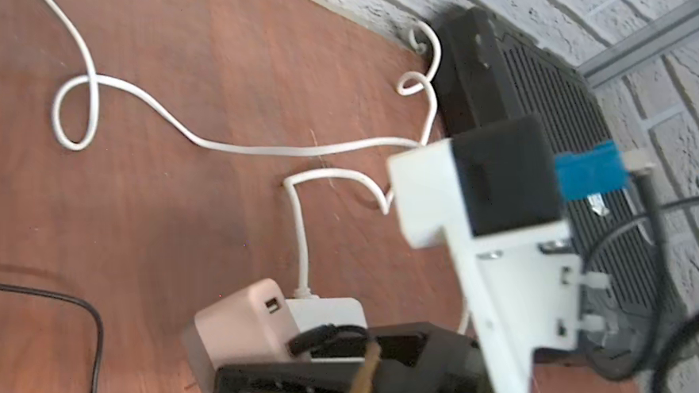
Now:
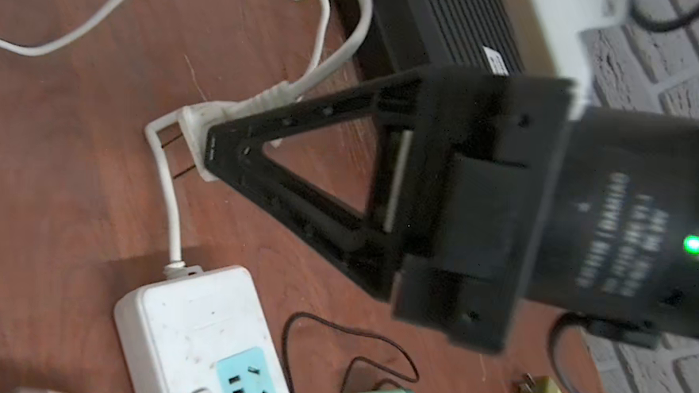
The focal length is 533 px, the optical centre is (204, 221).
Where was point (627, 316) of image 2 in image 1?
moved
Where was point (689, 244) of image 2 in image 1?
moved
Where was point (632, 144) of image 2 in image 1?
moved
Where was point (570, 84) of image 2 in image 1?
moved
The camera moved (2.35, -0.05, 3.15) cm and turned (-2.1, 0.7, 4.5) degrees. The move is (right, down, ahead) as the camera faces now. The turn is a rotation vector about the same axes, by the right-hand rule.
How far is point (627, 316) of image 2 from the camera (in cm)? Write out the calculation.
In image 1: it moved, so can't triangulate
Depth by eye ≈ 13.3 cm
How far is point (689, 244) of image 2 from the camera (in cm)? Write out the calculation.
In image 1: it moved, so can't triangulate
Depth by eye ≈ 12.2 cm
